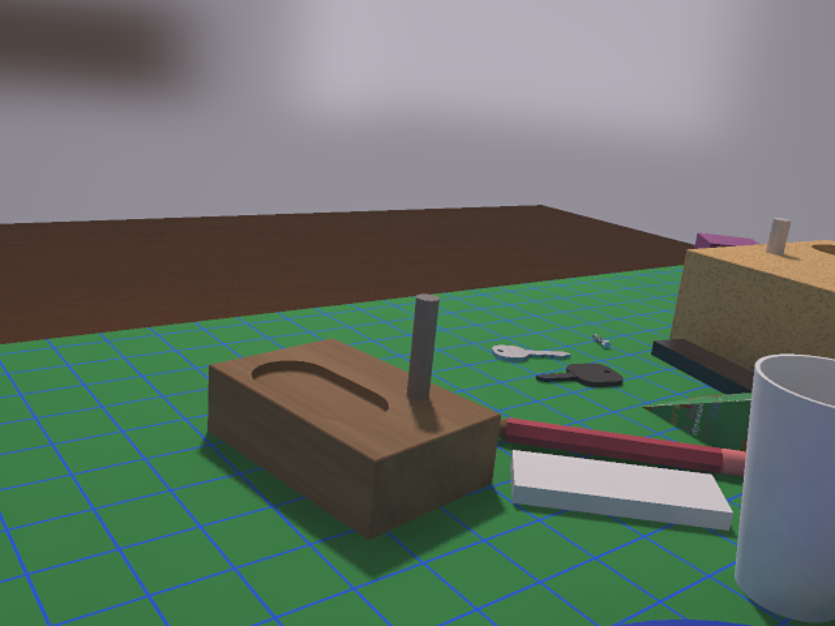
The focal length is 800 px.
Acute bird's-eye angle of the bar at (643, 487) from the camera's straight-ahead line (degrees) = 87
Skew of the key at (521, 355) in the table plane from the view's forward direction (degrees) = 80
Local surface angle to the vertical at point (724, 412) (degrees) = 0
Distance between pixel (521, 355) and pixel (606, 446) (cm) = 12.2
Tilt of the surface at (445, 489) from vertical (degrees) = 0
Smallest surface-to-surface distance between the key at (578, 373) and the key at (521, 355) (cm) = 1.4
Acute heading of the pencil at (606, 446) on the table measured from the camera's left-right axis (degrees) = 8
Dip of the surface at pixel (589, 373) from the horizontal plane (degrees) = 1
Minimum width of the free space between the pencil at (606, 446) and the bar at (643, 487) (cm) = 1.4
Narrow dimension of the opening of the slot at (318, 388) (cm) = 3.3
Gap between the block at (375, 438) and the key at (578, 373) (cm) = 10.9
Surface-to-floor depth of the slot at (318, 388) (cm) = 0.4
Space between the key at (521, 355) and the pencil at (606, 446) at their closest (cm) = 10.0
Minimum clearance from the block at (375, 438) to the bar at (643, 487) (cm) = 0.8
